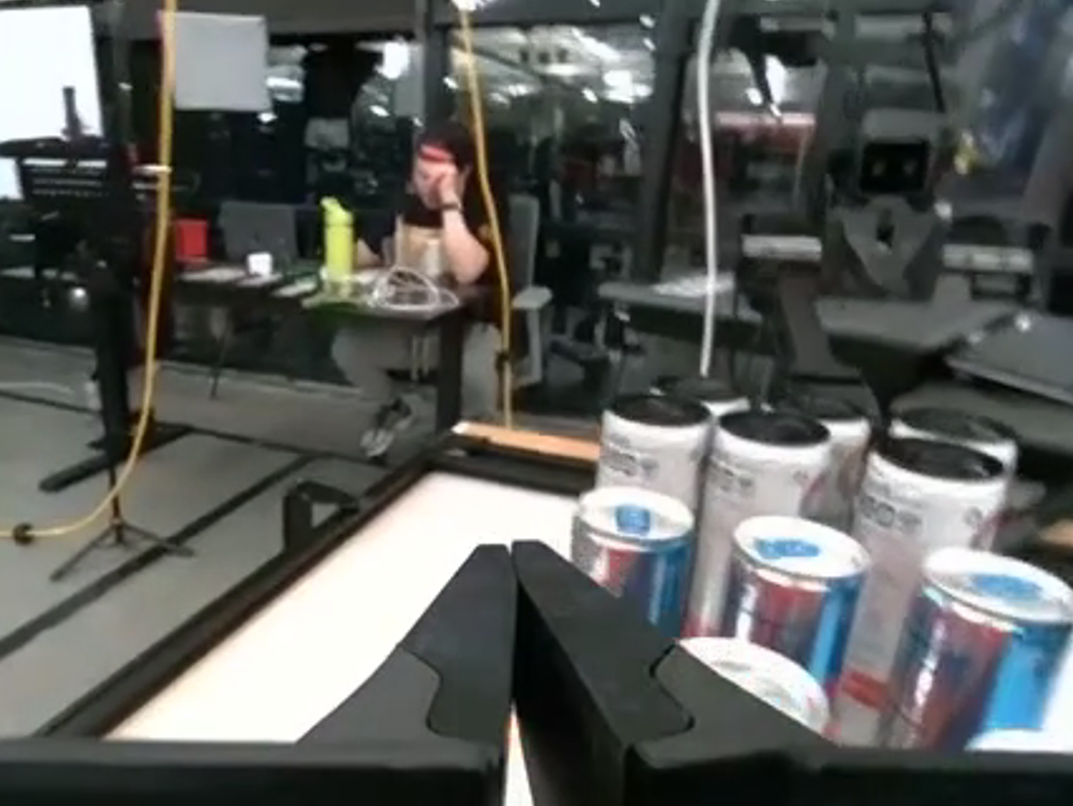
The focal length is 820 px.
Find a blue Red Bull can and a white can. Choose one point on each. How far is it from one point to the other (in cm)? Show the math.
Blue Red Bull can: pixel (797, 575), depth: about 32.6 cm
White can: pixel (656, 429), depth: about 42.8 cm
Gap in the image plane: about 6.6 cm
Depth gap = 42.8 - 32.6 = 10.2 cm
Distance = sqrt(gap in the image plane^2 + depth gap^2) = sqrt(6.6^2 + 10.2^2) = 12.1 cm
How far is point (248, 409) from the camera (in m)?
4.021
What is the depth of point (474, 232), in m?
2.813
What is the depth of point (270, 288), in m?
2.449
